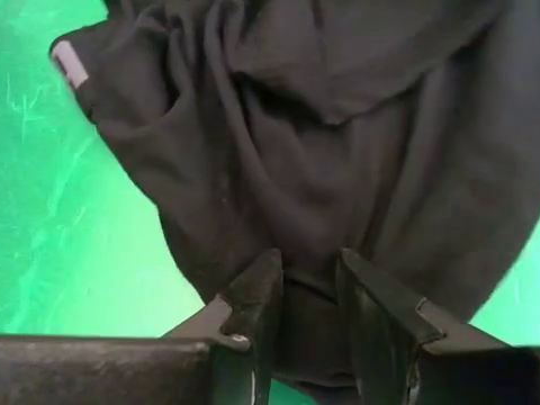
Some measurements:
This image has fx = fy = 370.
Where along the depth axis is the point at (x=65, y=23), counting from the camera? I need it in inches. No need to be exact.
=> 7 inches
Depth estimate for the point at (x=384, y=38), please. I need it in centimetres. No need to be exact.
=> 14 centimetres
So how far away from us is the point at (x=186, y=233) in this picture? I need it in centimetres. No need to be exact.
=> 11 centimetres
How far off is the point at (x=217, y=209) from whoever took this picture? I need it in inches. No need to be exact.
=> 5 inches
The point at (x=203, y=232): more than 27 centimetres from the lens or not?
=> Nope
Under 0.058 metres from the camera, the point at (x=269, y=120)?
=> Nope
